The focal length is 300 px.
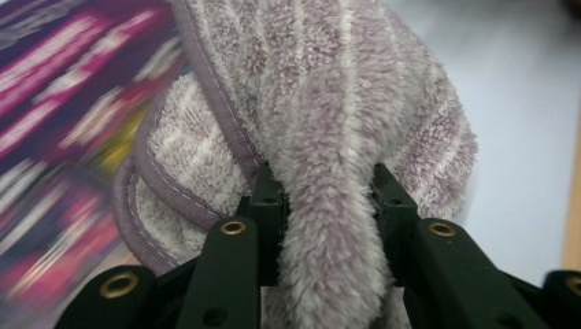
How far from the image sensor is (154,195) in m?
0.108

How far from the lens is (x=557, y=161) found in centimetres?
14.9

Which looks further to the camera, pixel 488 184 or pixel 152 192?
pixel 488 184

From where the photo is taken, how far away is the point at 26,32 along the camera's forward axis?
0.170 meters

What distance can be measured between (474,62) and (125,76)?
205 mm

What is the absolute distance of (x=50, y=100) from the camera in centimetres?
14.7

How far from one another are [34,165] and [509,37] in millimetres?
281

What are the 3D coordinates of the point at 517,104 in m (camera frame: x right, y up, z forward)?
(0.129, 0.034, 0.167)

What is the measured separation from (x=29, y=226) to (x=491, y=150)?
0.690 ft

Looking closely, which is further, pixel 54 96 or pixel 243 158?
pixel 54 96

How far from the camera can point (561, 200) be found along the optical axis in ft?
0.453

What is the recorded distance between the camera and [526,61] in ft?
0.612

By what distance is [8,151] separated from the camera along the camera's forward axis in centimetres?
13.1

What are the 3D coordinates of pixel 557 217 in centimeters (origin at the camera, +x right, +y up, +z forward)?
(12.1, -2.4, 13.4)

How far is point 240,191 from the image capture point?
10.9 cm

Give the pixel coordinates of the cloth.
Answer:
[329, 137]

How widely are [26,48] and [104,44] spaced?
0.040m

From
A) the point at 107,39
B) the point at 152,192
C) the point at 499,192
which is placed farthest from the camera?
the point at 107,39
